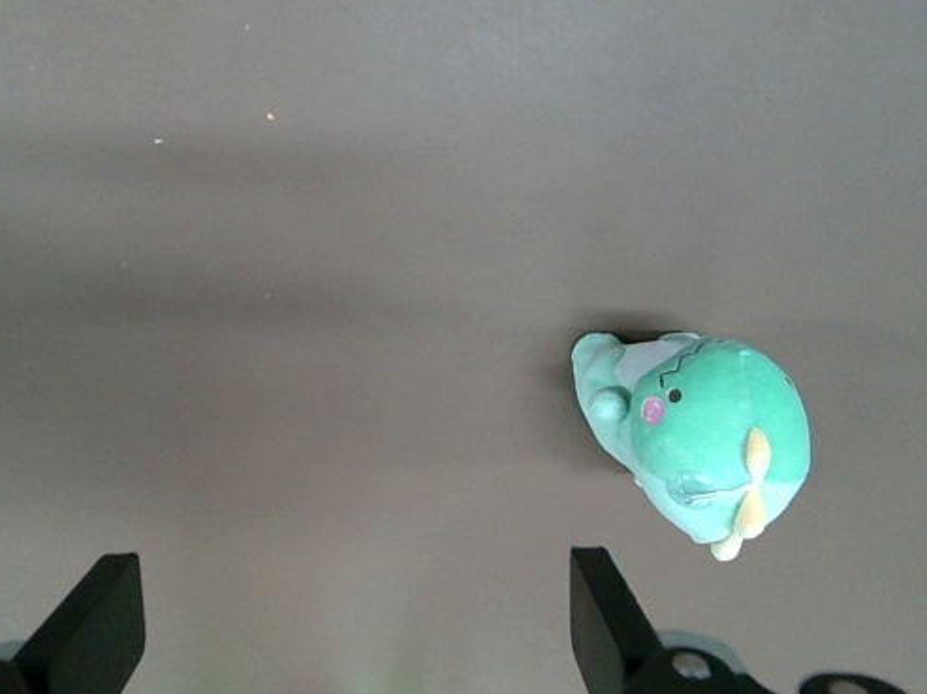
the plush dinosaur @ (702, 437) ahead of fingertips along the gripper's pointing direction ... 245 millimetres
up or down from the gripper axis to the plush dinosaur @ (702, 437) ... down
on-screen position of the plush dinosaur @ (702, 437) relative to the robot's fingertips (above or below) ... above
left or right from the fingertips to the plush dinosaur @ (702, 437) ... right
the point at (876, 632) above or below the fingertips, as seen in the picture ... below
